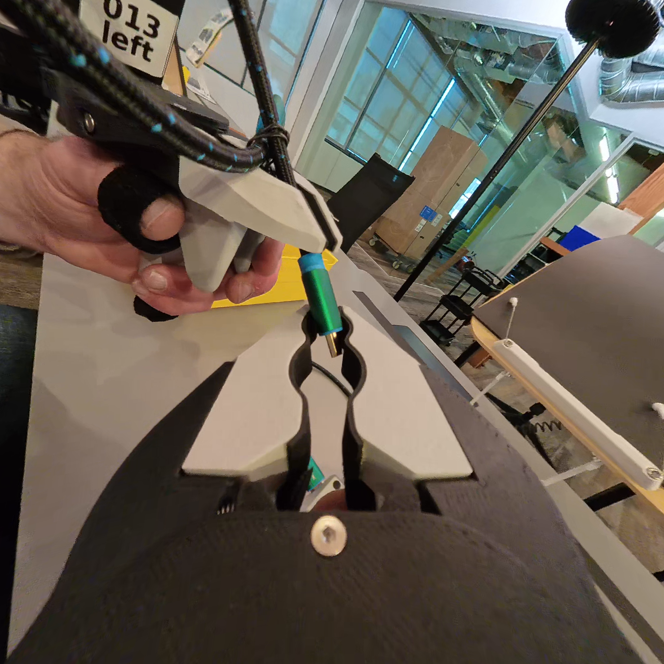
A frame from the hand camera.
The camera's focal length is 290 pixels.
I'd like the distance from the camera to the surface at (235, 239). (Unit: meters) 0.116 meters
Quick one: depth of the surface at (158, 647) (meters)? 0.037 meters
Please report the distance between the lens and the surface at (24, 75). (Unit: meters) 1.372 meters
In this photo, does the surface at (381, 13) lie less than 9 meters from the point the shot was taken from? Yep
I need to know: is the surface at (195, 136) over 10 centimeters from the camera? Nope
